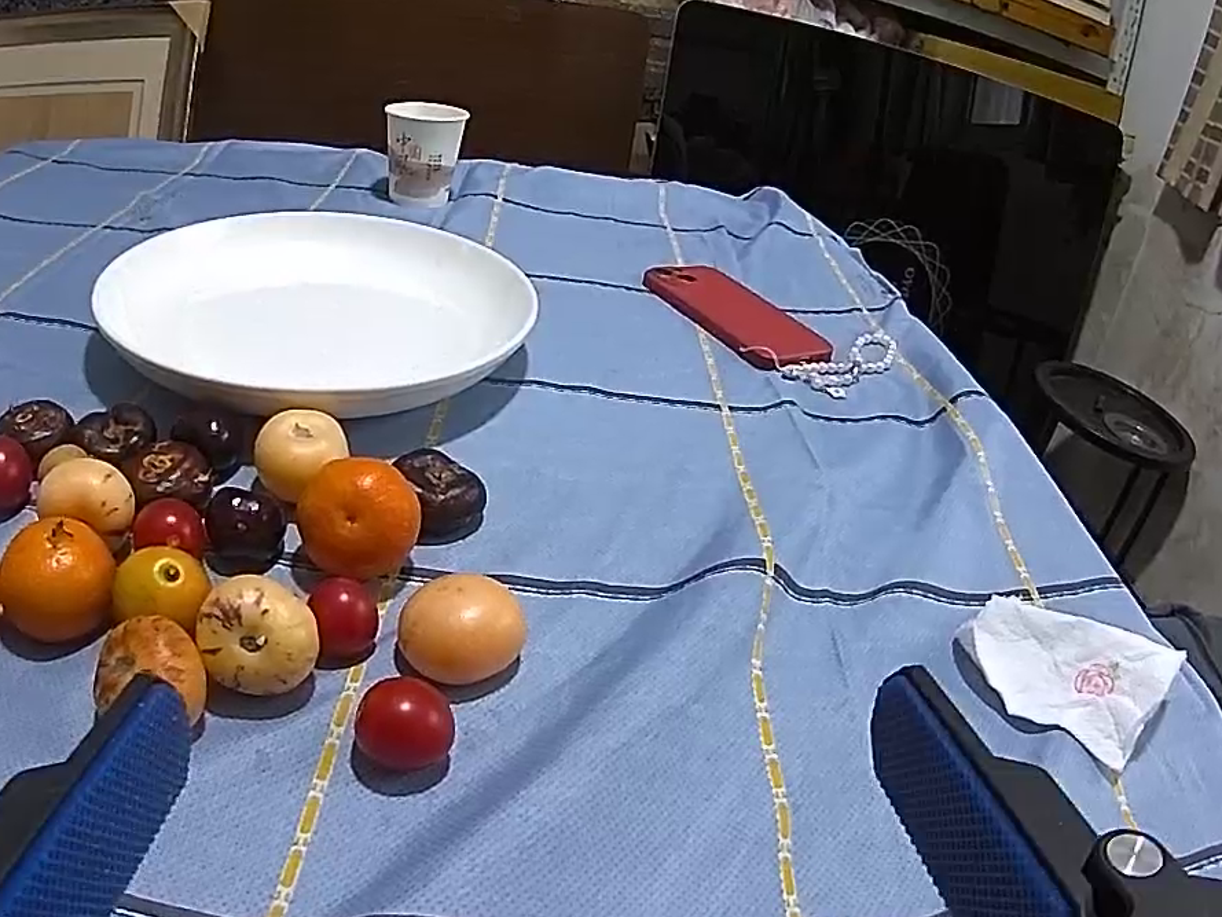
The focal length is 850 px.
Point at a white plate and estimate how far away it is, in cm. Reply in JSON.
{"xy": [243, 312], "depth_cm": 48.7}
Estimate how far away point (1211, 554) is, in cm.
120.6
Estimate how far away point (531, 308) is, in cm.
47.2
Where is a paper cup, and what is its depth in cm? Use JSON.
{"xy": [419, 132], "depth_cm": 67.5}
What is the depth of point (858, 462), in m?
0.444
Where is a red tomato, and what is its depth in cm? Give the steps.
Location: (404, 721)
Edge pixels: (355, 724), (454, 724)
Size in the image = 454 − 355 = 99 px
Real size ≈ 3.0 cm
Depth = focal length × real size / size in the image = 850 × 3.0 / 99 = 25.8 cm
